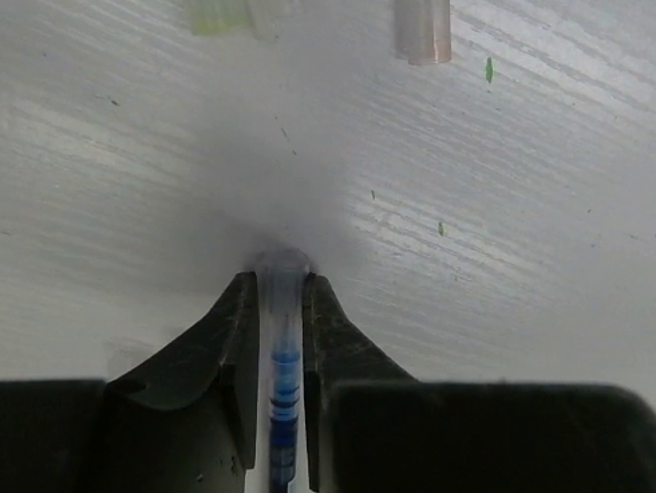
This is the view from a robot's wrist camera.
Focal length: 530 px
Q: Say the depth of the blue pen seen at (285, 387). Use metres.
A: 0.160
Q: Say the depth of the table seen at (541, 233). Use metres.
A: 0.150
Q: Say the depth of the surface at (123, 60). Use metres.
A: 0.118
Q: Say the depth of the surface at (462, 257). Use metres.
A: 0.151
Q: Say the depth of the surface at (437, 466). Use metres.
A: 0.031
